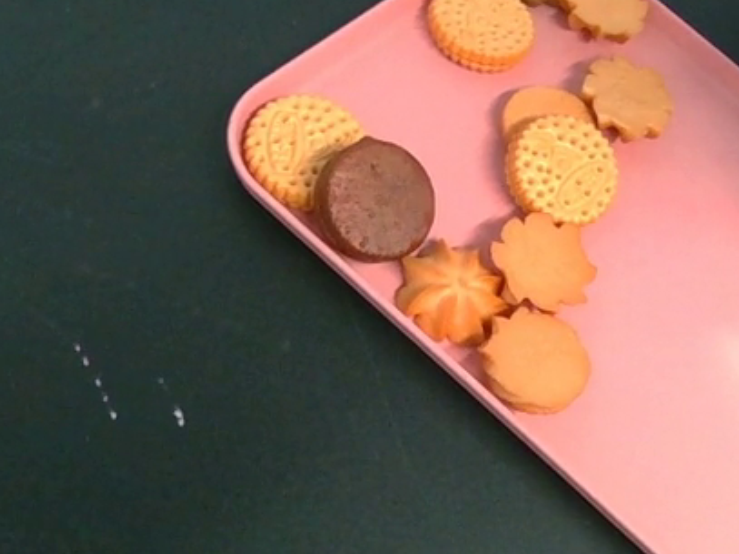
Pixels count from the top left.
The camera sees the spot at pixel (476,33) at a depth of 0.347 meters.
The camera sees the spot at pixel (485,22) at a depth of 0.351 meters.
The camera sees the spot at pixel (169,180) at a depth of 0.308 meters.
